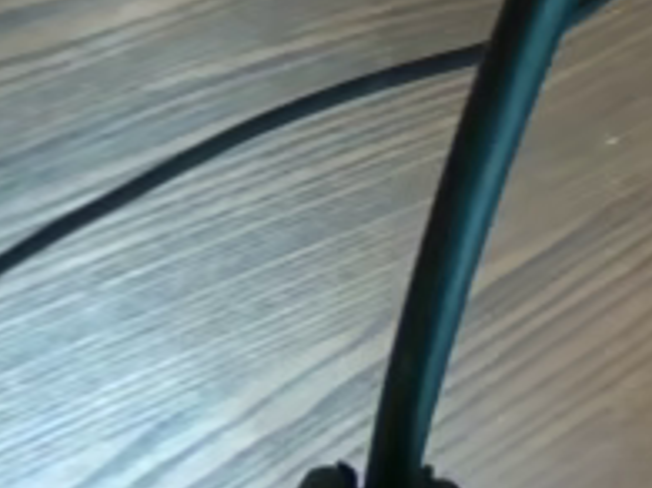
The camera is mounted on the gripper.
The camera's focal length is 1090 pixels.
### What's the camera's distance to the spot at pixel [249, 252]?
312 millimeters.

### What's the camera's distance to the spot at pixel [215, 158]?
297 millimeters.

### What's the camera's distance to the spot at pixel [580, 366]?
380 millimeters.

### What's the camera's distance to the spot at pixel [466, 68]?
318 millimeters.

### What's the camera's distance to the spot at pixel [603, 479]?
404 millimeters.

